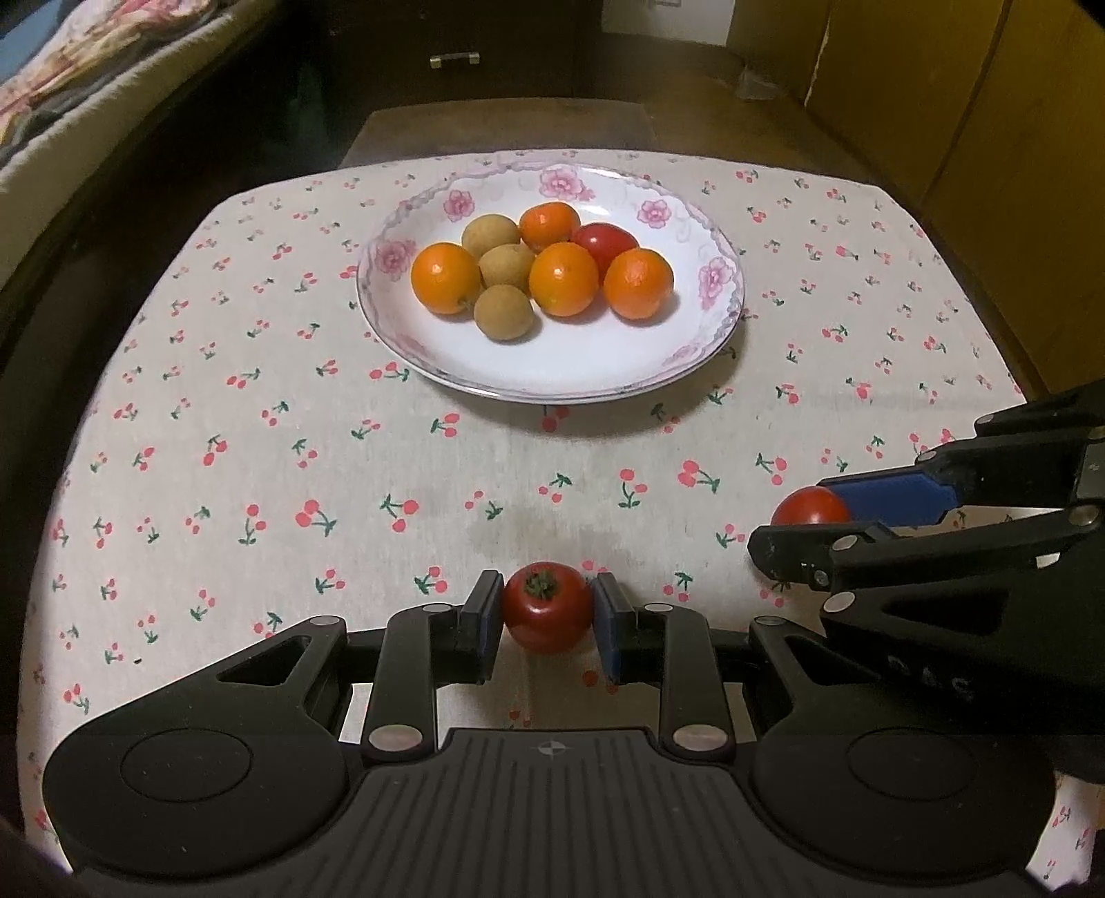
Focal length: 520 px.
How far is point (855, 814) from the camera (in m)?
0.041
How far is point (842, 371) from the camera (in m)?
0.248
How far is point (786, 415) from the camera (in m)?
0.233
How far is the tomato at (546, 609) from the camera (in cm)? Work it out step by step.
Physical size ≈ 2.8 cm
Edges: (546, 561), (546, 653)
Apparent size = 653 - 561 = 92 px
Distance from the camera = focal length × physical size / apparent size = 520 × 2.8 / 92 = 15.8 cm
